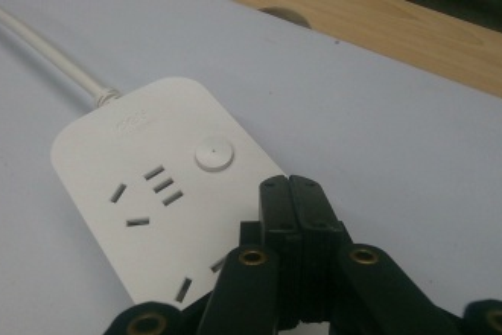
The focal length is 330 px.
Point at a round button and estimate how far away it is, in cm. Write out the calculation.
Position in the image: (213, 156)
Edges: (195, 153), (233, 153)
Size in pixels = 233 - 195 = 38 px
Physical size ≈ 1.4 cm
Depth = focal length × physical size / size in pixels = 330 × 1.4 / 38 = 12.2 cm
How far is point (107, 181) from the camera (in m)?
0.118
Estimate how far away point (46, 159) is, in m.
0.155
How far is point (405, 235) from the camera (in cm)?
15.1
